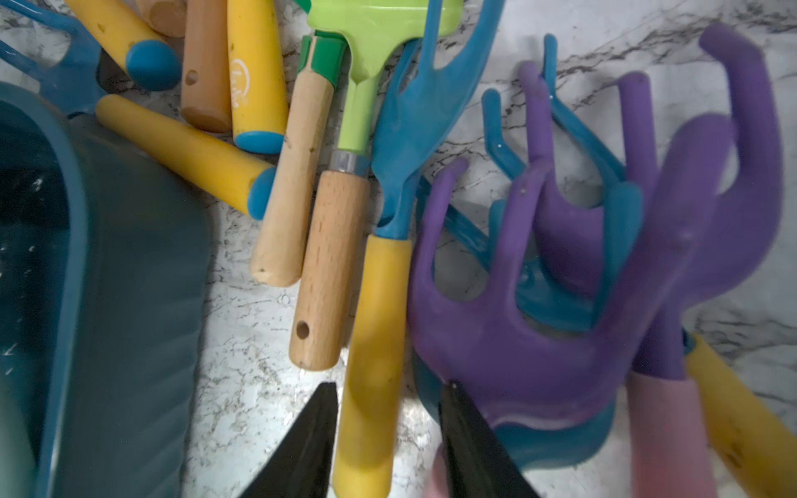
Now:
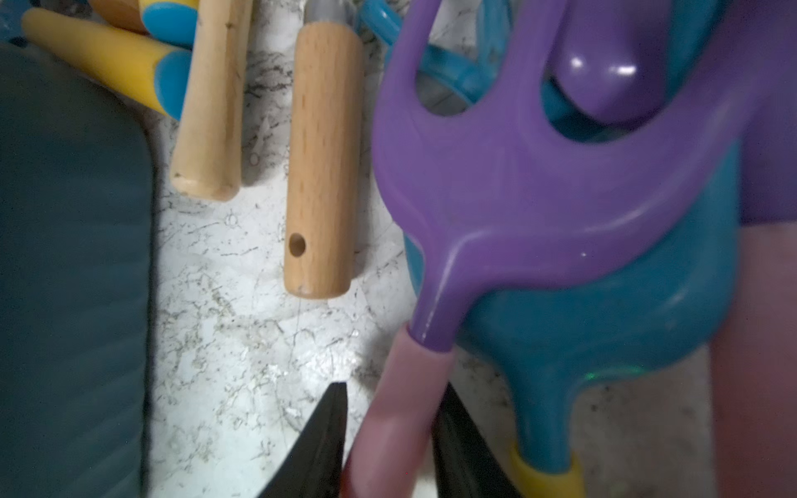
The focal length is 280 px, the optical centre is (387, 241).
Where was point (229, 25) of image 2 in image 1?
[312, 149]
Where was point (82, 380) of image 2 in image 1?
[141, 452]
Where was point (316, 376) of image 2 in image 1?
hidden
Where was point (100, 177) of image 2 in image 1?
[177, 263]
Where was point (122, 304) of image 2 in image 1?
[177, 375]
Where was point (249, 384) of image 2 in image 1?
hidden
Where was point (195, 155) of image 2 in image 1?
[280, 258]
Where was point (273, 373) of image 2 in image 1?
hidden
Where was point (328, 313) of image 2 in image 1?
hidden
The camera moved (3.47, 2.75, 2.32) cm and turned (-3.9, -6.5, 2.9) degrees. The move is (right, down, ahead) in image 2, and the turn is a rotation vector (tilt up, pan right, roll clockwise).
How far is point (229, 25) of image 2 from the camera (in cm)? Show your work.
Same point in image 1: (312, 149)
Lens distortion: small, but non-square pixels can throw off triangulation
Estimated depth: about 9.9 cm
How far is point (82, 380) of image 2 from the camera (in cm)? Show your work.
Same point in image 1: (141, 452)
Lens distortion: small, but non-square pixels can throw off triangulation
Estimated depth: about 10.8 cm
